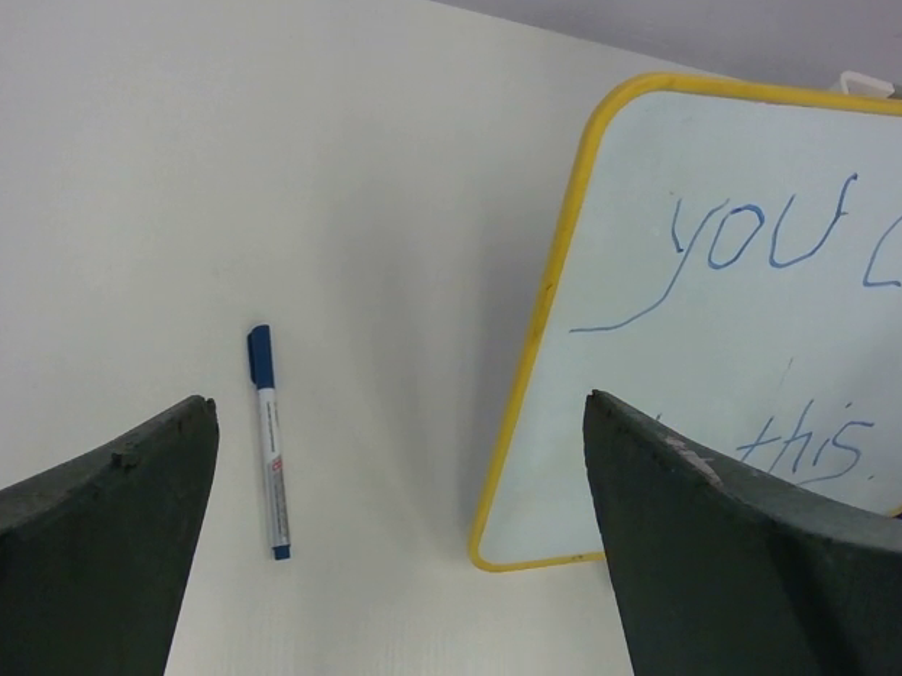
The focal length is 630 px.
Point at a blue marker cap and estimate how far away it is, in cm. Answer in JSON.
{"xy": [258, 339], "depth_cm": 39.4}
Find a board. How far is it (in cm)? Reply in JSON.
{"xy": [773, 298], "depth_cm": 29.7}
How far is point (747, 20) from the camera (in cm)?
60.5
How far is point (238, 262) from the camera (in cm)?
41.6
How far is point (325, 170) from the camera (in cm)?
46.2
